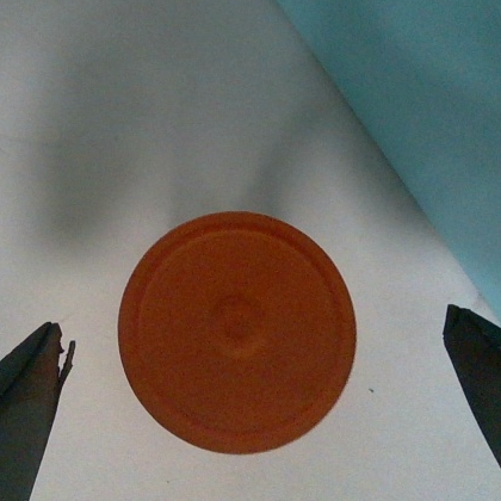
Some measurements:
Quick check: the upright orange plastic cylinder wider than 10 centimetres?
=> no
